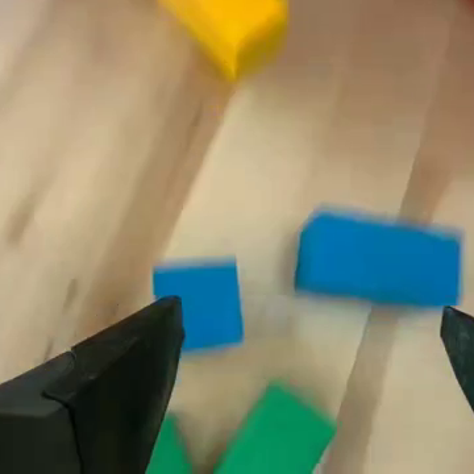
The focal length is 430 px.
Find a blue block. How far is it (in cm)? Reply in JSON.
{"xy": [387, 262], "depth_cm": 16.9}
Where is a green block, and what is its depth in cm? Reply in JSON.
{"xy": [285, 435], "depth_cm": 16.1}
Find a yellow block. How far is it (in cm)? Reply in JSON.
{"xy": [237, 26], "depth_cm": 17.5}
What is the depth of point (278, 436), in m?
0.161
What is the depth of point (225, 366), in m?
0.175
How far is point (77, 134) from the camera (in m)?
0.184
